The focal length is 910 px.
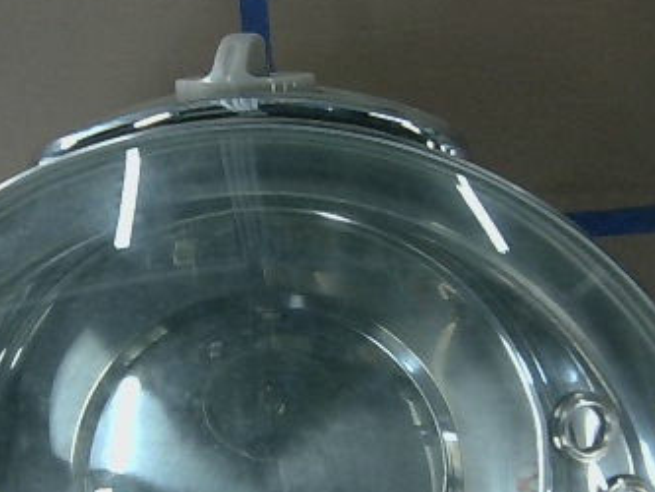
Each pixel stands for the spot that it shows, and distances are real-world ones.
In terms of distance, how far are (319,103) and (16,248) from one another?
81 millimetres

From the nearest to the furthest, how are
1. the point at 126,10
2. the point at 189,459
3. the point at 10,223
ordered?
1. the point at 10,223
2. the point at 189,459
3. the point at 126,10

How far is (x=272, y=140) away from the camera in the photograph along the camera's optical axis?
0.22 meters

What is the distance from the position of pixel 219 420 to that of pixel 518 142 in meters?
0.16

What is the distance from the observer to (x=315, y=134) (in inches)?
8.44

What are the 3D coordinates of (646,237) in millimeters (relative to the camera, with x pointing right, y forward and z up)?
(119, 350, 3)

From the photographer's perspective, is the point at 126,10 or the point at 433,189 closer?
the point at 433,189

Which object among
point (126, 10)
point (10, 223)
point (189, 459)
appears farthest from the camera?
point (126, 10)

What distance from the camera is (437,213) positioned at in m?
0.22

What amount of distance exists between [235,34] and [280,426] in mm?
149

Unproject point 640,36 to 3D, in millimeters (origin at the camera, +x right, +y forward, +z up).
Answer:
(113, 343, 75)

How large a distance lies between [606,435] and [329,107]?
109 mm

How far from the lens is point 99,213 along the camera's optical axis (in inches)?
8.70

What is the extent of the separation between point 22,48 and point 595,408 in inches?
9.28

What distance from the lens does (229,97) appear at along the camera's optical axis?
0.22 meters

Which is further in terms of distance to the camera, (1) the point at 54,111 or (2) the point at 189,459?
(1) the point at 54,111

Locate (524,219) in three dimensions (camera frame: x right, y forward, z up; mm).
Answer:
(46, 215, 6)

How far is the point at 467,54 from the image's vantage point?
341 millimetres

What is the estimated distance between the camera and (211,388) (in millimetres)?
262

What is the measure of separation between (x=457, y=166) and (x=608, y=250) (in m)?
0.16

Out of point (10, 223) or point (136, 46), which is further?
point (136, 46)

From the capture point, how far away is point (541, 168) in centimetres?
34.6

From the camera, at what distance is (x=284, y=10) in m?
0.34
